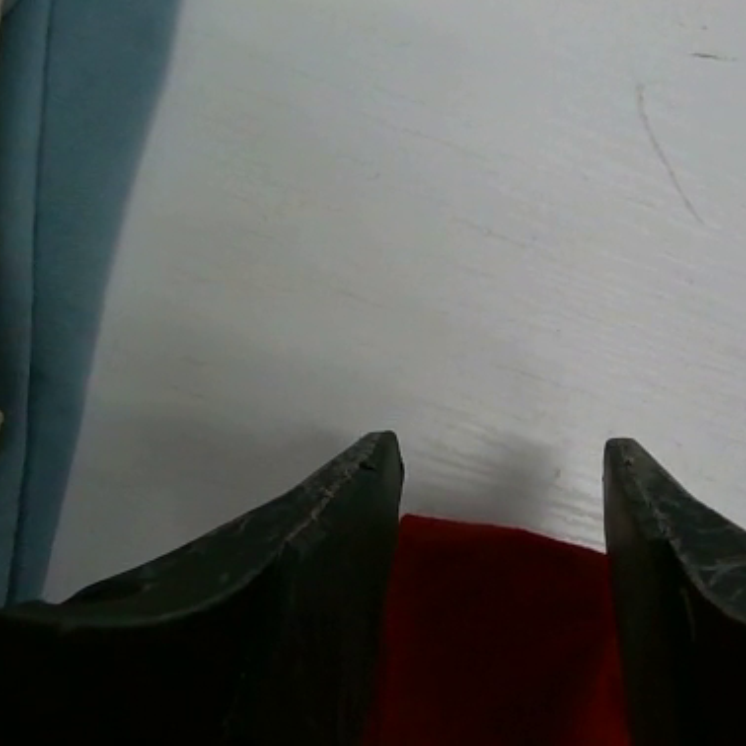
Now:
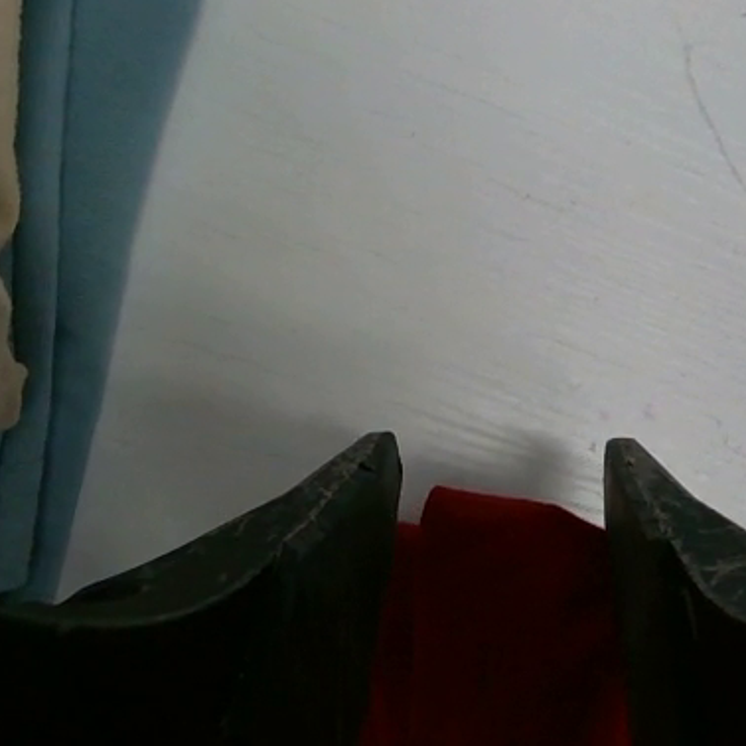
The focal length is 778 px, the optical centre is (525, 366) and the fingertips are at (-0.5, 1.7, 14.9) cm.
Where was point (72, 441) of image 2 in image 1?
[47, 481]
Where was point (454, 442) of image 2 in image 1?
[424, 472]
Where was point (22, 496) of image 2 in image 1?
out of view
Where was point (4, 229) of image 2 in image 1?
out of view
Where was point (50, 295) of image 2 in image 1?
[24, 341]
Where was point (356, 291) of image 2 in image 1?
[326, 328]
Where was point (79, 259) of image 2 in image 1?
[53, 305]
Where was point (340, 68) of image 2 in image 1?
[306, 114]
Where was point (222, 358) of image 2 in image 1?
[196, 396]
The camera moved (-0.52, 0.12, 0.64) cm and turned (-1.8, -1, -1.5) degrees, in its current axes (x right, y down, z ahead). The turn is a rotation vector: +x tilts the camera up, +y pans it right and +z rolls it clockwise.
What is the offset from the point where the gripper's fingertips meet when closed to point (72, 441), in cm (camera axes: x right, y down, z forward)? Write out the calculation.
Match in image 1: (47, 481)
Lens distortion: small
With the camera's turn undone = (47, 481) rotated by (1.8, 1, 1.5) degrees = (65, 443)
Disparity in x = 65 − 72 = -7 px, too small to triangulate
Depth by eye ≈ 15.1 cm
Right of the camera = (x − centre x) × depth ÷ focal length = (72 − 525) × 15.1 ÷ 778 = -8.8 cm
Down from the camera = (y − centre y) × depth ÷ focal length = (441 − 366) × 15.1 ÷ 778 = 1.5 cm
From the fingertips = (right, down, depth) − fingertips = (-8.8, 1.5, 15.1) − (-0.5, 1.7, 14.9) = (-8.3, -0.2, 0.2) cm
Would the fingertips close on that exact spot? no
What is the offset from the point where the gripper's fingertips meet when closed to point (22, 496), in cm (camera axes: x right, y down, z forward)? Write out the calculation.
Match in image 1: out of view, so can't triangulate
Depth by eye ≈ 14.0 cm
Right of the camera ≈ -9.2 cm
Down from the camera ≈ 2.4 cm
From the fingertips = (right, down, depth) − fingertips = (-9.2, 2.4, 14.0) − (-0.5, 1.7, 14.9) = (-8.7, 0.7, -0.9) cm
Would the fingertips close on that exact spot? no
